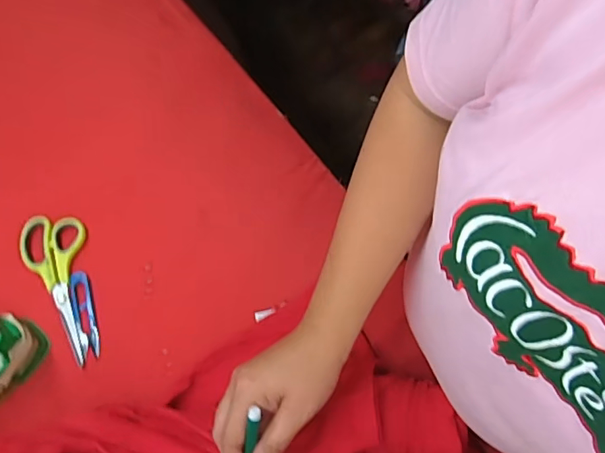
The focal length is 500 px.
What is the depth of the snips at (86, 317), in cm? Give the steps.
Edges: (79, 270), (94, 358)
True size ≈ 10.4 cm
Size in the image = sqrt((94 - 79)^2 + (358 - 270)^2) = 89 px
Depth = focal length * true size / size in the image = 500 * 10.4 / 89 = 58.4 cm
